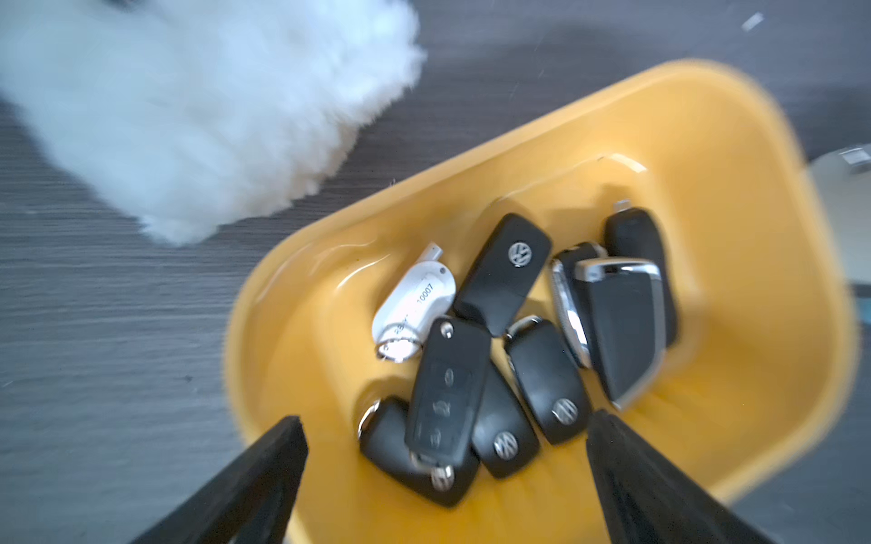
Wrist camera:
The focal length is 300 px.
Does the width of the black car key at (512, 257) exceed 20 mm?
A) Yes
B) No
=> A
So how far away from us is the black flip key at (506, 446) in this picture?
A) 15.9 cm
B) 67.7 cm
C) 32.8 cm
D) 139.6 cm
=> A
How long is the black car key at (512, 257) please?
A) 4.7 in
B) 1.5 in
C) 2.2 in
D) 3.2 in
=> C
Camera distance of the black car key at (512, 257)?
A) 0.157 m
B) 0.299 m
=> A
